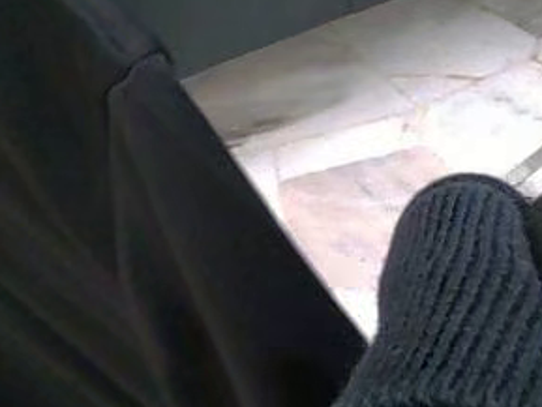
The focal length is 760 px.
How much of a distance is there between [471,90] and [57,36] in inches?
39.87

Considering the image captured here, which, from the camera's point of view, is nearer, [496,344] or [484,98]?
[496,344]

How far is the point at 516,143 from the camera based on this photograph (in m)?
1.053

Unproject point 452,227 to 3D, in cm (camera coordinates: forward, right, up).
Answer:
(7.2, 1.7, -0.2)

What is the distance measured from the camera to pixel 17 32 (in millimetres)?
220

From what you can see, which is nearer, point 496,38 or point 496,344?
point 496,344

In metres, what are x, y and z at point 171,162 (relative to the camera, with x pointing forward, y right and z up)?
(0.218, -0.027, 0.011)

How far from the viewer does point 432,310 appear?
0.063m

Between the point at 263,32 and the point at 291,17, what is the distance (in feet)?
0.128

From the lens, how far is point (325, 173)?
108.6cm

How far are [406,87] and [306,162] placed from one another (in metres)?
0.214

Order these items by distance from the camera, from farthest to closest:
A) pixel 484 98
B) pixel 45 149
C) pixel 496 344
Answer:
pixel 484 98
pixel 45 149
pixel 496 344

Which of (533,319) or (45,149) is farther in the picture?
(45,149)

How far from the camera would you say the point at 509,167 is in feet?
3.355

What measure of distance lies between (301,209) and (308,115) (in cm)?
19.6

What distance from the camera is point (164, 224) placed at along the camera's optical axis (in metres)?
0.235

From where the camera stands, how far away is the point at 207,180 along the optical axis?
0.728 feet

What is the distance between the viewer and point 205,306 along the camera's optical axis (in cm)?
25.2

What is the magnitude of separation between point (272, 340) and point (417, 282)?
188mm

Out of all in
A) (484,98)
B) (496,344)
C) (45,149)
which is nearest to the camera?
(496,344)

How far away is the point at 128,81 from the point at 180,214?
0.140ft

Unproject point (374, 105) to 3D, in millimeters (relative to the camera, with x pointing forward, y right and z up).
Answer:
(1172, 159, 150)

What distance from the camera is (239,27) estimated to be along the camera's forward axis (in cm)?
91.2
